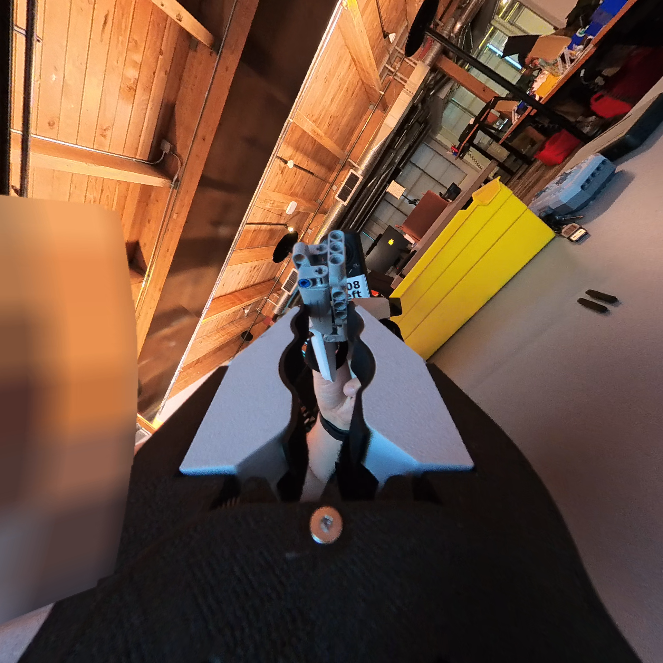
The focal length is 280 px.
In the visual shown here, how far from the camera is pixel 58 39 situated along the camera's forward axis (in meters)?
1.787

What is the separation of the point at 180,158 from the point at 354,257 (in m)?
3.422

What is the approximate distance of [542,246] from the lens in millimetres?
352

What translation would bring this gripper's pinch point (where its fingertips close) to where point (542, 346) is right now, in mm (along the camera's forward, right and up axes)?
(75, 175, -25)

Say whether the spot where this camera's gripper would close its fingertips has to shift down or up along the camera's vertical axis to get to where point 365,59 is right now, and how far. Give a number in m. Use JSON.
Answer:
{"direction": "up", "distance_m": 4.074}

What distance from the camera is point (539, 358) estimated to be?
0.726 ft

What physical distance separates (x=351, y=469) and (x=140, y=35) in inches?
132.29

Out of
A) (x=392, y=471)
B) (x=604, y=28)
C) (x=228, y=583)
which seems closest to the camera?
(x=228, y=583)

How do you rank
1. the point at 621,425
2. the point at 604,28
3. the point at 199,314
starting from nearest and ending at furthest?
1. the point at 621,425
2. the point at 604,28
3. the point at 199,314

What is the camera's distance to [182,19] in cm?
204.2

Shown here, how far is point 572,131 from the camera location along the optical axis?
2285 mm

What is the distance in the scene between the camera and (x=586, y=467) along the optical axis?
13.8 cm

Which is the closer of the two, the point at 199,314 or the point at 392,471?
the point at 392,471

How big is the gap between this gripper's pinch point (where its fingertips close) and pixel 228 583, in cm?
12.2

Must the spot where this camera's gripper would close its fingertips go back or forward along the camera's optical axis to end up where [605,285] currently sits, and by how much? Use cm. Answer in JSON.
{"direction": "forward", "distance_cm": 5.9}

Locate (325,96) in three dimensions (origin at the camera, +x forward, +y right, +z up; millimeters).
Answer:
(4522, -98, 3825)

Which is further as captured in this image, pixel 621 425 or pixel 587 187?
pixel 587 187

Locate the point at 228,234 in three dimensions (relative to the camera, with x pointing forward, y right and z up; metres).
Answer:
(3.022, -1.120, 1.049)

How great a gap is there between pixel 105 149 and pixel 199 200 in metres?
0.795

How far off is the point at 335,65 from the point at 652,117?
5.512m

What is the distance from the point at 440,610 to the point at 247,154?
3.241 m

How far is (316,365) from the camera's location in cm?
23.6

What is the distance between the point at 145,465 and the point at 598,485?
7.19 inches

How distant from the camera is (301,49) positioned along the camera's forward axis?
2.243 meters

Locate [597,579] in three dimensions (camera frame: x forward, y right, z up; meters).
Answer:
(0.108, 0.103, -0.096)

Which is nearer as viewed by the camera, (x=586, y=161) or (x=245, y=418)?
(x=245, y=418)

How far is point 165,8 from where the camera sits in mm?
1923
